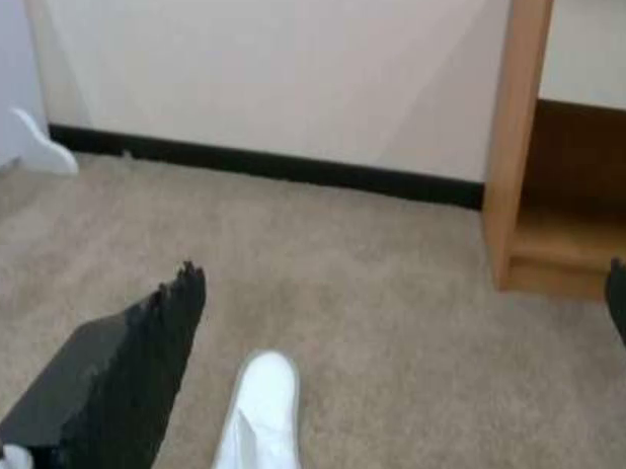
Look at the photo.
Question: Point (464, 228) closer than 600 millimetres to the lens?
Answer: no

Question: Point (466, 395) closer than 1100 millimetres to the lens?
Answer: yes

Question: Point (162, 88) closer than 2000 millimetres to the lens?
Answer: yes

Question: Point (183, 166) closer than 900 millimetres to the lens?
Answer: no

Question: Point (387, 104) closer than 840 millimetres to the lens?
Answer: no

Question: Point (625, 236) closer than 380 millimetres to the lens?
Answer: no

